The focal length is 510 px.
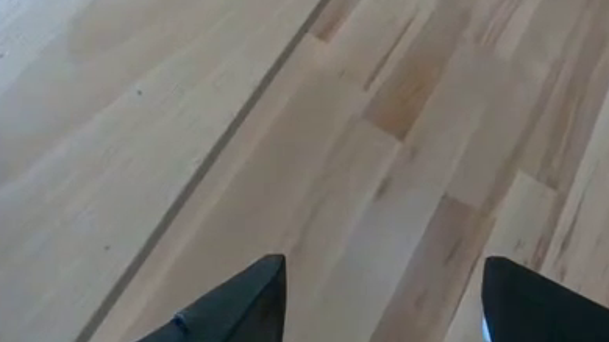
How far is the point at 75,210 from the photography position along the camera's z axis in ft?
0.629

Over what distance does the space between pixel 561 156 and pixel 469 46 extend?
0.120m

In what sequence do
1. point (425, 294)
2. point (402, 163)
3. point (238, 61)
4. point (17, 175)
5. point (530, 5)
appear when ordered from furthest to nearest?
point (530, 5)
point (402, 163)
point (425, 294)
point (238, 61)
point (17, 175)

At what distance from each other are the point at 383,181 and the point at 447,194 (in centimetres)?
4.9

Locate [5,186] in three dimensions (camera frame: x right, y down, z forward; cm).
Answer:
(-10.8, 0.6, 19.3)

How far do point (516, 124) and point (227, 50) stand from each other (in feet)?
0.884

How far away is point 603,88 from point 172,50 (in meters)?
0.374

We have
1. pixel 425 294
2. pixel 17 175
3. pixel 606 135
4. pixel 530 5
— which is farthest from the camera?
pixel 530 5

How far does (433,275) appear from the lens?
0.344 m

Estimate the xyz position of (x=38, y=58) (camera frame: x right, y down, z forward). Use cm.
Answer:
(-10.6, -4.5, 21.4)

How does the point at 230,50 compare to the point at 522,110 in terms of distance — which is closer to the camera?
the point at 230,50

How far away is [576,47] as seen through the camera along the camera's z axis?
0.434m

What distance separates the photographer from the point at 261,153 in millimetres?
369

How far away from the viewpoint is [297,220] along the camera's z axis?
35.2 centimetres

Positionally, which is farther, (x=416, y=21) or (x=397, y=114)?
(x=416, y=21)

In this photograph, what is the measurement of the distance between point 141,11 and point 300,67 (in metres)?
0.187

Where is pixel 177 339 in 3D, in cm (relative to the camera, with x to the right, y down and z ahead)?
(-1.7, 2.2, 6.8)

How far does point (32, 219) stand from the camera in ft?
0.620

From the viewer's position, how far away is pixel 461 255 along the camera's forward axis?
1.154ft

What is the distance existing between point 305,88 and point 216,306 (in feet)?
1.072

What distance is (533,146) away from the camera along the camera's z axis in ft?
1.285

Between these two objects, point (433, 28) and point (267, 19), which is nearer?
point (267, 19)

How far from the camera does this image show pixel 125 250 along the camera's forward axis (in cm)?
18.7
